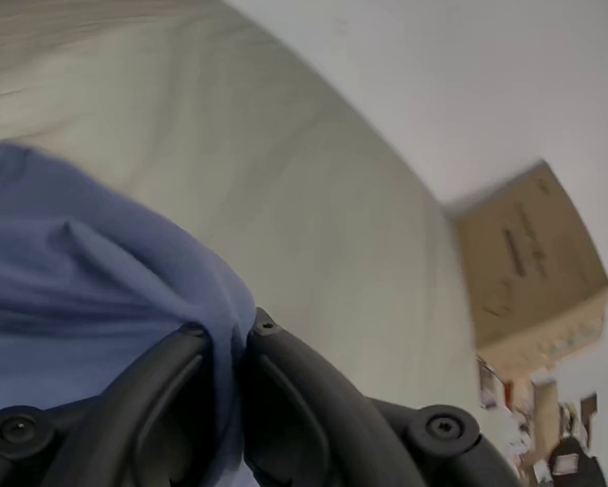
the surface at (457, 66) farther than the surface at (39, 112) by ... 21.8 in
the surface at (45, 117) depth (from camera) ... 8.3 in
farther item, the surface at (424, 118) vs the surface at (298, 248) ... the surface at (424, 118)
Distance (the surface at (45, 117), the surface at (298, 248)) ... 14.7 in
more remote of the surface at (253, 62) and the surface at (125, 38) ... the surface at (253, 62)
